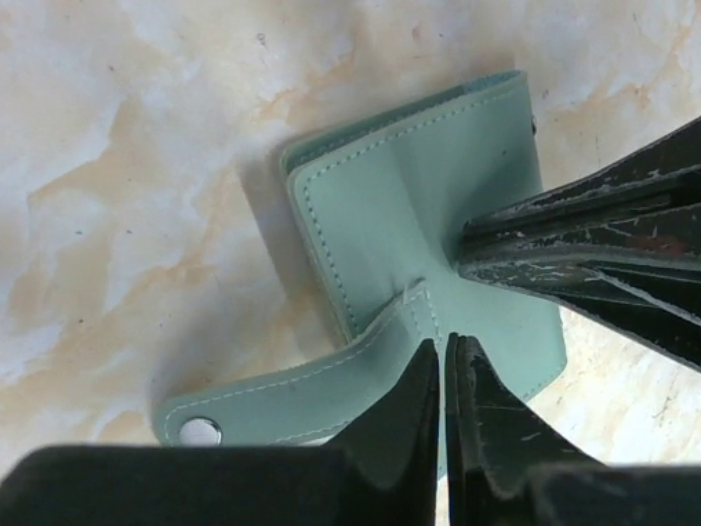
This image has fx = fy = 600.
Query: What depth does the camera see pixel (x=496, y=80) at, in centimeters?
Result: 16.5 centimeters
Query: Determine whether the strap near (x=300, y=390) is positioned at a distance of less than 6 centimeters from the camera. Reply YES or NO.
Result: NO
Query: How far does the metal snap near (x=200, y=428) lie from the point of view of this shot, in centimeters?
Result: 14.7 centimeters
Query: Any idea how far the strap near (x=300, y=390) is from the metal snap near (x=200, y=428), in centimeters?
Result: 2.4 centimeters
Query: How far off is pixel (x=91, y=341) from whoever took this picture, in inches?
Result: 5.6 inches
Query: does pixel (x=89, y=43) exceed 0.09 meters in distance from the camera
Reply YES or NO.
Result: YES
